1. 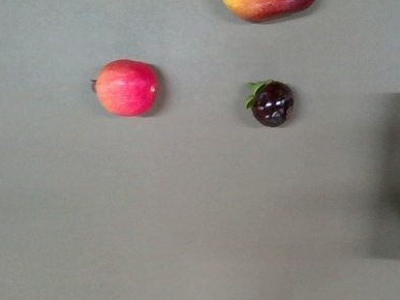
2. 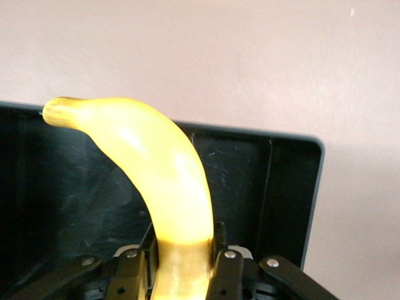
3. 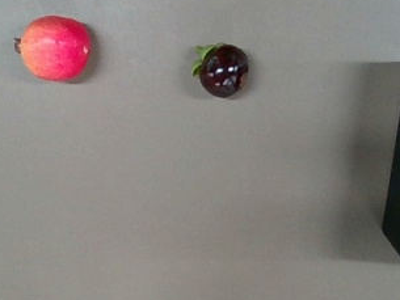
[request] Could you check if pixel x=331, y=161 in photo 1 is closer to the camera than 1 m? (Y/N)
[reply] Y
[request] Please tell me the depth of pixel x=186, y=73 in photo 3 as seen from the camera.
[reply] approximately 0.631 m
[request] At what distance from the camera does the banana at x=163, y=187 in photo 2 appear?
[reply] approximately 0.124 m
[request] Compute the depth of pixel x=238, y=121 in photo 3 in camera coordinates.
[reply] approximately 0.641 m
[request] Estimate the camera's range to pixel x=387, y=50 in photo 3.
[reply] approximately 0.628 m
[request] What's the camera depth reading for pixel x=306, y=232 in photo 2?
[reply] approximately 0.210 m
